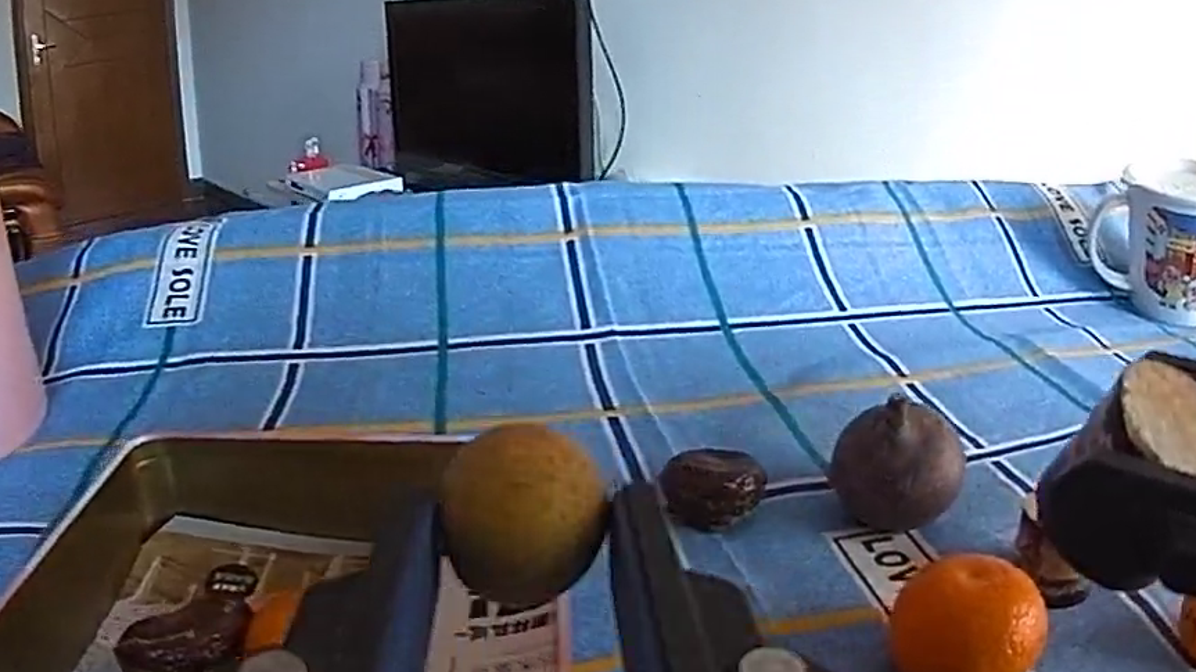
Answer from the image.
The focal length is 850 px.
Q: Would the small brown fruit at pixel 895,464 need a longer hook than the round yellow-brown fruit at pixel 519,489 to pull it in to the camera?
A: Yes.
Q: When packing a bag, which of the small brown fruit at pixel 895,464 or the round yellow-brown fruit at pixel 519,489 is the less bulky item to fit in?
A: The round yellow-brown fruit.
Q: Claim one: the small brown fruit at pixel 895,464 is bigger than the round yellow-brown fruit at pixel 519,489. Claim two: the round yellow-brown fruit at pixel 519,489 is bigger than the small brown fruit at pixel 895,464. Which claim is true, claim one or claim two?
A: Claim one.
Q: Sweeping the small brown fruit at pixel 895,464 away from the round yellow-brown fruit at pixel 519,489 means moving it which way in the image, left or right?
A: Right.
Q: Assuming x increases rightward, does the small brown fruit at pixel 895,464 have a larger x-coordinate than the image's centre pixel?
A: Yes.
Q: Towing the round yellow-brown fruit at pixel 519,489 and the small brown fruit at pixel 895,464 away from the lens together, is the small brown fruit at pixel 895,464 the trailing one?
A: No.
